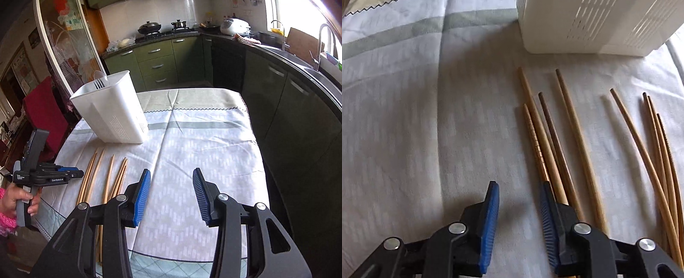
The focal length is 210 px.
closer to viewer pixel [408, 260] vs pixel [676, 171] ... pixel [408, 260]
pixel [509, 140] distance from lens (m) ... 0.14
closer one (pixel [352, 239], pixel [622, 91]) ... pixel [352, 239]
